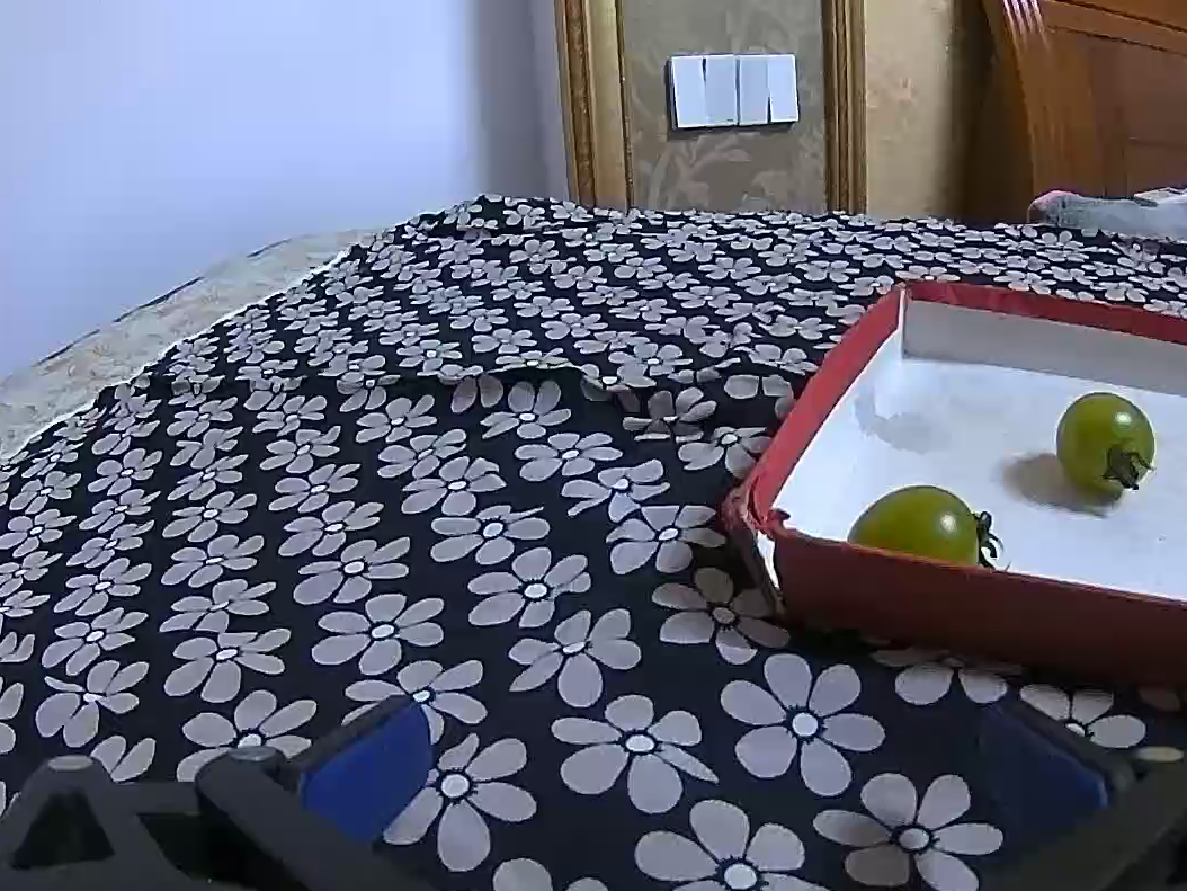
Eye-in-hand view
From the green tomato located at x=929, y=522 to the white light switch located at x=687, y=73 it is 0.866 meters.
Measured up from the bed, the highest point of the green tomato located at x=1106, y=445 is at 0.031 meters.
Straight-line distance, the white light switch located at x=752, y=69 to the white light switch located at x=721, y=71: 0.044 meters.
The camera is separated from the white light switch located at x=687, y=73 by 0.901 meters.
